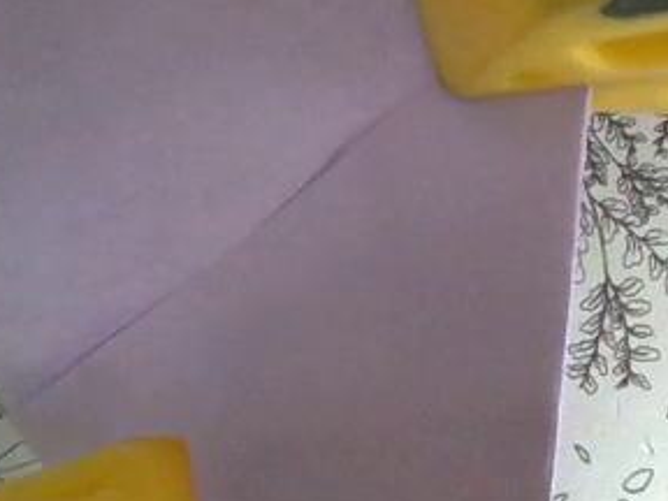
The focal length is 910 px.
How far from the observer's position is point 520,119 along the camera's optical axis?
98mm

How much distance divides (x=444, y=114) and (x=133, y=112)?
0.036 metres

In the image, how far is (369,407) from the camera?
0.348 ft

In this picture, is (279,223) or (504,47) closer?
(504,47)

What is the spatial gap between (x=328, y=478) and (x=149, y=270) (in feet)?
0.106

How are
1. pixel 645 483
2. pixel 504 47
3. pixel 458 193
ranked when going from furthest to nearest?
pixel 645 483 → pixel 458 193 → pixel 504 47

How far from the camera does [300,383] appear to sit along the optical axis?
10.8 cm

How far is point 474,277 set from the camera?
0.333 ft

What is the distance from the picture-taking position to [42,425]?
0.389 feet

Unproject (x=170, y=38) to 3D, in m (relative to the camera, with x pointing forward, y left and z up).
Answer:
(0.106, 0.019, 0.025)

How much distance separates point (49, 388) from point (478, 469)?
0.053 metres

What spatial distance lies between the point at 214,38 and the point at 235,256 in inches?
1.02

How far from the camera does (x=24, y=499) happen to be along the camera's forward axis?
0.082 metres

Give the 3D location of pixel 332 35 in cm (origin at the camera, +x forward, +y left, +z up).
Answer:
(10.4, 0.0, 2.5)

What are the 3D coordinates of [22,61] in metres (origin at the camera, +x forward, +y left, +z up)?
(0.108, 0.036, 0.022)

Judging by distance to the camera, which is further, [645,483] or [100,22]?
[645,483]

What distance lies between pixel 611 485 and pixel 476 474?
49 millimetres

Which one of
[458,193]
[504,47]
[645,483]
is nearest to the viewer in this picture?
[504,47]

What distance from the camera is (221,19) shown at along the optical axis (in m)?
0.105

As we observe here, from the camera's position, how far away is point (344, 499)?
108 mm

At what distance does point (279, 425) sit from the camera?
0.110m

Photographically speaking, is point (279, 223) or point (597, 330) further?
point (597, 330)
